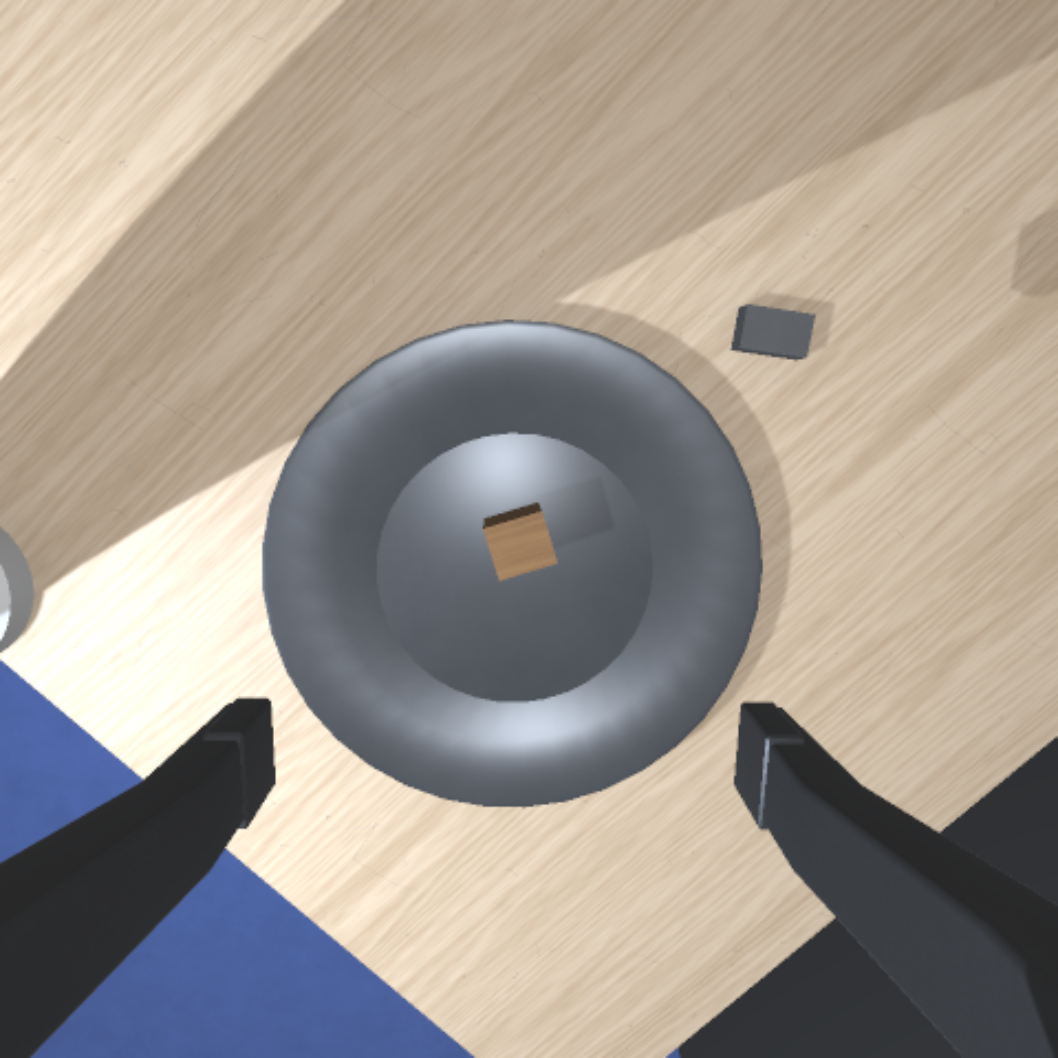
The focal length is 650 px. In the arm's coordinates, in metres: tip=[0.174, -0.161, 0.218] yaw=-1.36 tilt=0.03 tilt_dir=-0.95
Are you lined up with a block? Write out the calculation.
Block: at (519, 541)
Where the gripper would land: (501, 554)
Gap right in the picture ≈ 0.009 m
Gap up in the picture ≈ 0.007 m
Picture right, in the arm's axes = (cos(yaw), sin(yaw)) = (cos(-1.36), sin(-1.36)) = (0.209, -0.978)
Picture up, in the arm's axes = (-sin(yaw), cos(yaw)) = (0.978, 0.209)
Move = gap right · picture right + gap up · picture up = 0.009 · (0.209, -0.978) + 0.007 · (0.978, 0.209) = (0.009, -0.007) m
Target = tip + move = (0.174, -0.161) + (0.009, -0.007) = (0.183, -0.168) m
Length of the move = √(0.009² + (-0.007)²) = 0.011 m
Lined up (within 0.02 m)? 0.011 < 0.02, so yes
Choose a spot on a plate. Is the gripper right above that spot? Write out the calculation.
Plate: at (536, 644)
Where the gripper would land: (501, 554)
Gap right in the picture ≈ 0.021 m
Gap up in the picture ≈ -0.059 m
Picture right, in the arm's axes = (cos(yaw), sin(yaw)) = (cos(-1.36), sin(-1.36)) = (0.209, -0.978)
Picture up, in the arm's axes = (-sin(yaw), cos(yaw)) = (0.978, 0.209)
Move = gap right · picture right + gap up · picture up = 0.021 · (0.209, -0.978) + (-0.059) · (0.978, 0.209) = (-0.053, -0.033) m
Target = tip + move = (0.174, -0.161) + (-0.053, -0.033) = (0.121, -0.194) m
Length of the move = √((-0.053)² + (-0.033)²) = 0.062 m
Lined up (within 0.02 m)? 0.062 ≥ 0.02, so no
